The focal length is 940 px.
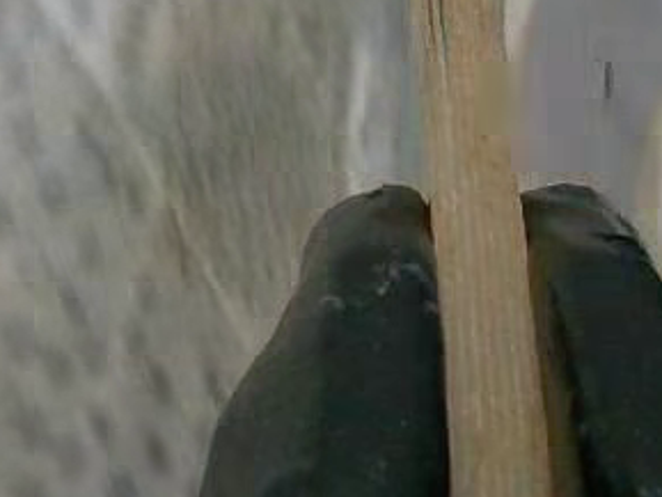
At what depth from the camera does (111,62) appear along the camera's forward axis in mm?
305

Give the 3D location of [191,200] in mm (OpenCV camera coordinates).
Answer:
(-43, -15, 294)

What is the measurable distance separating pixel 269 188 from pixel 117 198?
55 millimetres

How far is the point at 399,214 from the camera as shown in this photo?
7.8 cm

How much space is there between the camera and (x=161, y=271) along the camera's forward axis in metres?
0.274

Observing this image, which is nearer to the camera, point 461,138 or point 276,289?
point 461,138

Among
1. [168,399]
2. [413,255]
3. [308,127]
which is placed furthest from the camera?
[308,127]

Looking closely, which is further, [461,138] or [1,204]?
[1,204]

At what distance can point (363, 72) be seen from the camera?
14.70 inches

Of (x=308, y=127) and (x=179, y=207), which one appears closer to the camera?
(x=179, y=207)

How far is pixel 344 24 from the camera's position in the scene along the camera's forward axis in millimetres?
383

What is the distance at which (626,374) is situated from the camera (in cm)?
6.1

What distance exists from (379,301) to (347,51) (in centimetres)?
31.8

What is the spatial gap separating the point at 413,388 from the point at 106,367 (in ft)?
0.648

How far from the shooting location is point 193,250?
284mm

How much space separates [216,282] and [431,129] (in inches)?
7.89

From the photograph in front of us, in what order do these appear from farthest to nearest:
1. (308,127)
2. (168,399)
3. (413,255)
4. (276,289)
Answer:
1. (308,127)
2. (276,289)
3. (168,399)
4. (413,255)

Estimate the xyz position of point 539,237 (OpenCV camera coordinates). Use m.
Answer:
(0.017, -0.001, 0.075)

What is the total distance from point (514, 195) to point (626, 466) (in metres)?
0.030

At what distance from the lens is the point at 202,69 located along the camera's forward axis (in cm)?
32.7

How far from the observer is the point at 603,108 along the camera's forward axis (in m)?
0.337

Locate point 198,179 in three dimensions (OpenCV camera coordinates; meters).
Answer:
(-0.042, -0.022, 0.300)

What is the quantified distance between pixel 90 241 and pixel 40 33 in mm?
76
